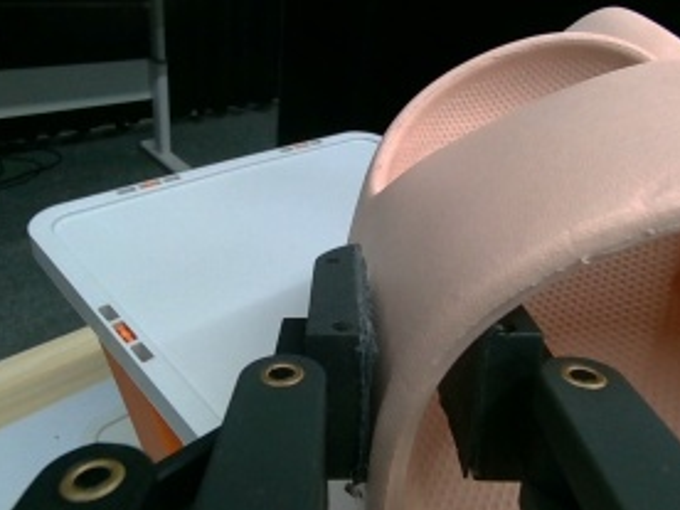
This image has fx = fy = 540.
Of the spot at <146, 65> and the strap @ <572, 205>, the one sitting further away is the spot at <146, 65>.
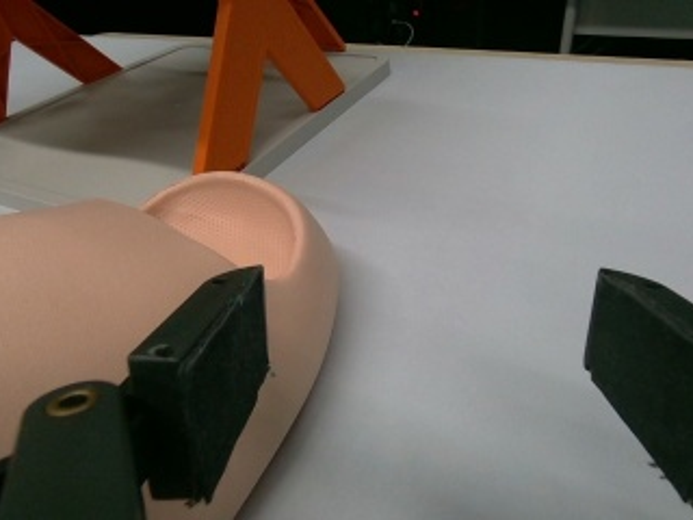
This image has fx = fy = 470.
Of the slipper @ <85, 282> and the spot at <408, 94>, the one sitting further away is the spot at <408, 94>.
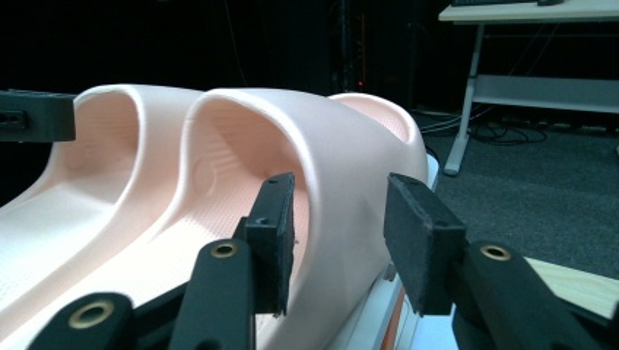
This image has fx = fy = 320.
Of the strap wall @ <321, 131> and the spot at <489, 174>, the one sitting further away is the spot at <489, 174>.
